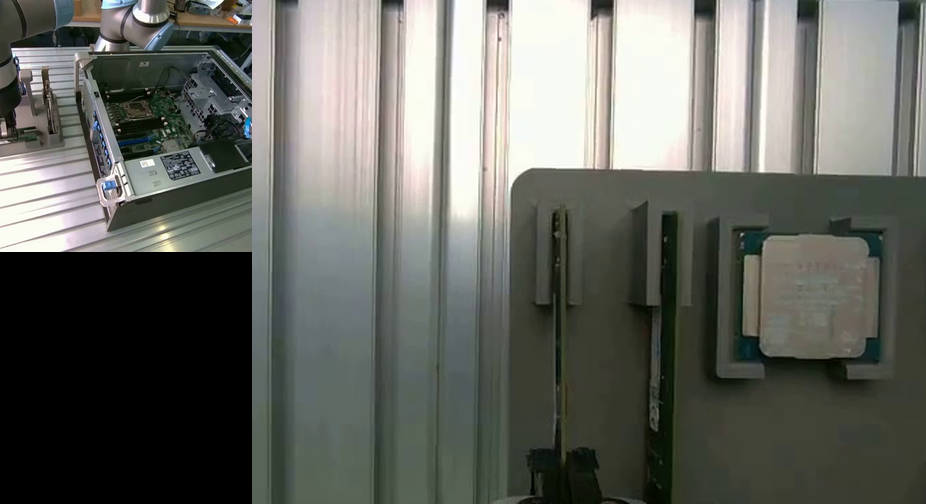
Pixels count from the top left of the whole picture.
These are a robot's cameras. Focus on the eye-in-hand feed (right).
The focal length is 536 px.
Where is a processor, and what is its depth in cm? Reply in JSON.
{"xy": [814, 294], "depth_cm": 18.5}
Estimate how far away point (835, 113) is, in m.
0.206
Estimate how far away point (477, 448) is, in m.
0.207
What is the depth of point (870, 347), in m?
0.188
